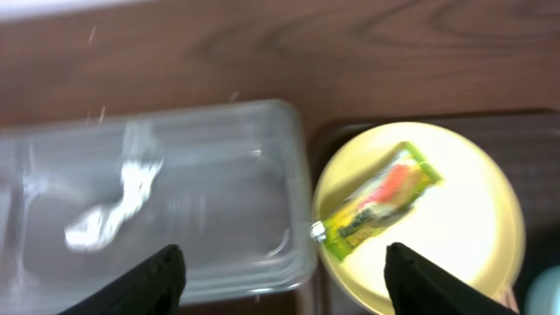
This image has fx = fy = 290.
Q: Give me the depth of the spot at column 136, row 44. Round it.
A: Around 36 cm.
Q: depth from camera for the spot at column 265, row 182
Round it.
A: 30 cm, roughly.
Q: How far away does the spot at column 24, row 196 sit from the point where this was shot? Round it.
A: It's about 31 cm away.
